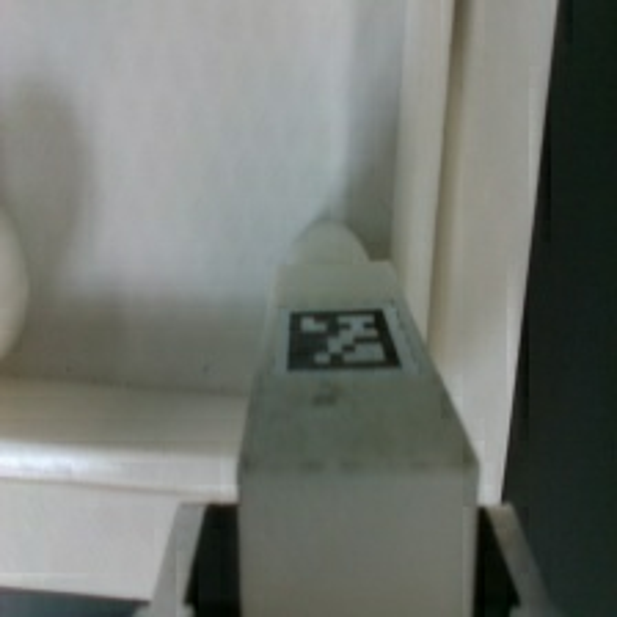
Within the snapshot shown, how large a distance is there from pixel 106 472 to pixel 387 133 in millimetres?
102

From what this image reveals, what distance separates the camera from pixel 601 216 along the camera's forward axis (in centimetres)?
14.4

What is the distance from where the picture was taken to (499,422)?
0.408ft

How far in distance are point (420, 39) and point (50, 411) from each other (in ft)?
0.416

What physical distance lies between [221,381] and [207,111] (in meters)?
0.050

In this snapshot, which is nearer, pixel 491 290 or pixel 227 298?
pixel 491 290

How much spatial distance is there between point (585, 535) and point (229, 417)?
0.435ft

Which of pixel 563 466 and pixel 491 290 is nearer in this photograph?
pixel 491 290

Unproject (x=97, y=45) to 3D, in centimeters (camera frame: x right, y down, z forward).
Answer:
(-6.5, -4.4, 13.1)

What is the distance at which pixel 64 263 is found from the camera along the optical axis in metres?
0.142

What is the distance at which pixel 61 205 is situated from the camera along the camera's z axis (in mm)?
139

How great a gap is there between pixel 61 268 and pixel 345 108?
0.096 metres

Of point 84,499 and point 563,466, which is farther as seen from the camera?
point 563,466

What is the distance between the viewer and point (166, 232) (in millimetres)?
140

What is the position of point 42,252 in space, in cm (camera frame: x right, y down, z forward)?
(-8.7, -0.9, 14.1)

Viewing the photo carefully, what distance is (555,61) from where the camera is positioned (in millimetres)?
136

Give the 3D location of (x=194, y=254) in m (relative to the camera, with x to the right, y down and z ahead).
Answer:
(-0.039, -0.009, 0.141)

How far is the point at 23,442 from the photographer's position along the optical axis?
0.128 meters

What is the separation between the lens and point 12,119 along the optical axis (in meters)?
0.134

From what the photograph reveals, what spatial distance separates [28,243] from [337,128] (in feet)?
0.332

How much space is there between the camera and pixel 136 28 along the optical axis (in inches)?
5.15
